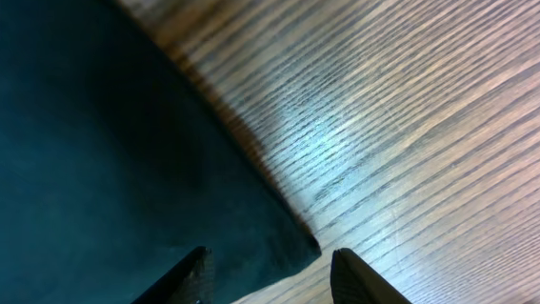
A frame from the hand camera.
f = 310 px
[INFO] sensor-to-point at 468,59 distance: 11.6 cm
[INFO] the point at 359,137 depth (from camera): 12.5 cm
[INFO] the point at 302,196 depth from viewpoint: 13.6 cm
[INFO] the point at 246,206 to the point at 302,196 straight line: 2.5 cm
